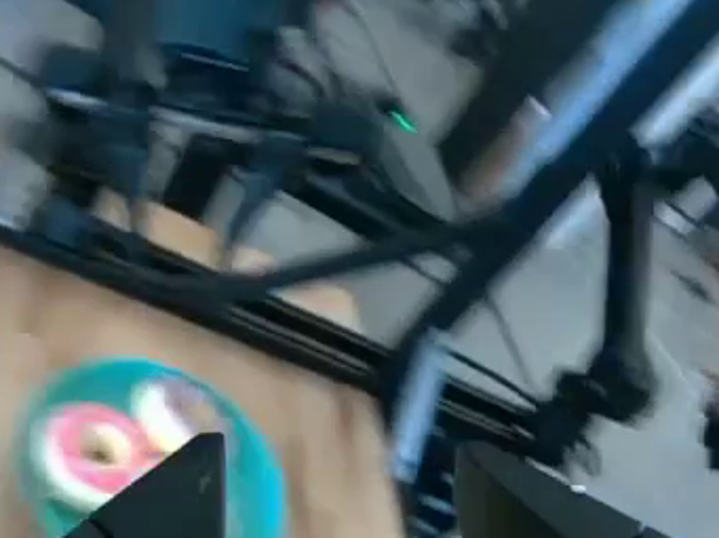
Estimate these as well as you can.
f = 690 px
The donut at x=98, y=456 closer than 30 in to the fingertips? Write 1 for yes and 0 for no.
1

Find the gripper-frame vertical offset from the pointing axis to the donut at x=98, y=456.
down 6.8 in

